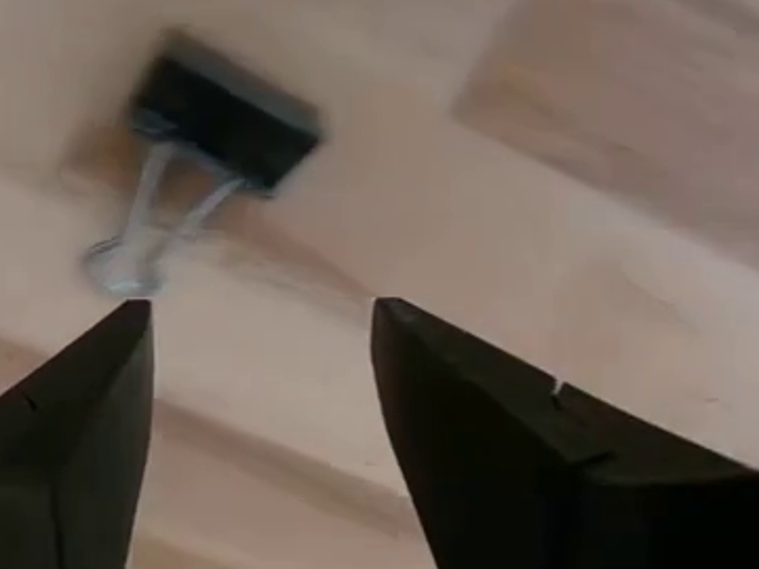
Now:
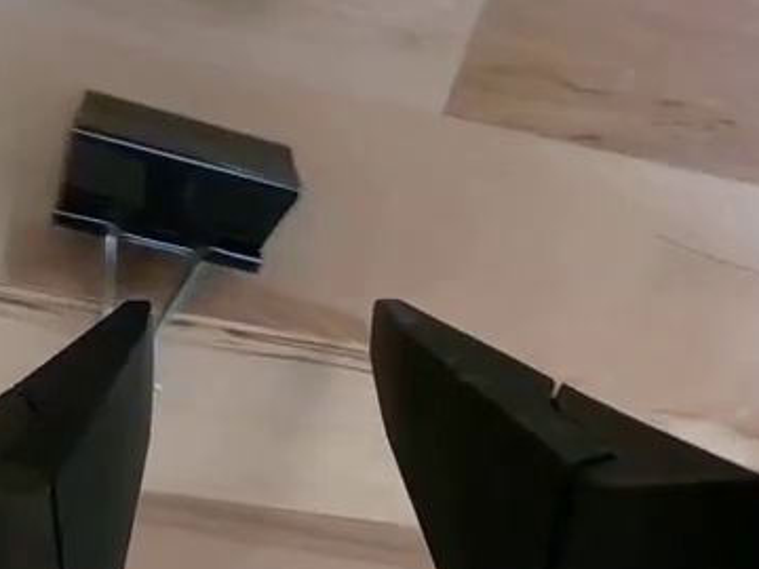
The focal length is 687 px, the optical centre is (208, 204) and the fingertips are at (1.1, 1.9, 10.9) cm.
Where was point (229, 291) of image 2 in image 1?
[239, 213]
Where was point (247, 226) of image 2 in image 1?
[270, 163]
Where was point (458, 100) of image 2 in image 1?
[460, 104]
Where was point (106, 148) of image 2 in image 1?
[181, 77]
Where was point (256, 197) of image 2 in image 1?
[284, 140]
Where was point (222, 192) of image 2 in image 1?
[260, 131]
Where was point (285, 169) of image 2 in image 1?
[311, 125]
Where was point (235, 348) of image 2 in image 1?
[230, 267]
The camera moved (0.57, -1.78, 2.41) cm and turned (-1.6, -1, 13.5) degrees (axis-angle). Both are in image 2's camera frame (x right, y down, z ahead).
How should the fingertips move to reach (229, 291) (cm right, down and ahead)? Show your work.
In image 1: (239, 213)
Lens distortion: small
Without the rotation = (239, 213) rotated by (1.6, 1, -13.5) degrees = (250, 185)
Parallax in y = 185 − 291 = -106 px
Pixels from centre = 185 − 204 = -19 px
Depth = (focal length × move down − pixels from centre × move ahead) ÷ parallax = (687 × (-1.78) − (-19) × 2.41) ÷ (-106) = (-1222.86 − (-45.79)) ÷ (-106) = -1177.07 ÷ (-106) = 11.1 cm
Right of the camera = (x − centre x) × depth ÷ focal length = (229 − 208) × 11.1 ÷ 687 = 0.3 cm
Down from the camera = (y − centre y) × depth ÷ focal length = (291 − 204) × 11.1 ÷ 687 = 1.4 cm
Offset = (right, down, depth) − fingertips = (0.3, 1.4, 11.1) − (1.1, 1.9, 10.9) = (-0.8, -0.5, 0.2) cm
Would the fingertips close on that exact spot? yes
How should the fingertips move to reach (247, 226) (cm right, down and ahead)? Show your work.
In image 1: (270, 163)
Lens distortion: small
Without the rotation = (270, 163) rotated by (1.6, 1, -13.5) degrees = (269, 129)
Parallax in y = 129 − 226 = -97 px
Pixels from centre = 129 − 204 = -75 px
Depth = (focal length × move down − pixels from centre × move ahead) ÷ parallax = (687 × (-1.78) − (-75) × 2.41) ÷ (-97) = (-1222.86 − (-180.75)) ÷ (-97) = -1042.11 ÷ (-97) = 10.7 cm
Right of the camera = (x − centre x) × depth ÷ focal length = (247 − 208) × 10.7 ÷ 687 = 0.6 cm
Down from the camera = (y − centre y) × depth ÷ focal length = (226 − 204) × 10.7 ÷ 687 = 0.3 cm
Offset = (right, down, depth) − fingertips = (0.6, 0.3, 10.7) − (1.1, 1.9, 10.9) = (-0.5, -1.6, -0.2) cm
Would the fingertips close on that exact spot? maybe
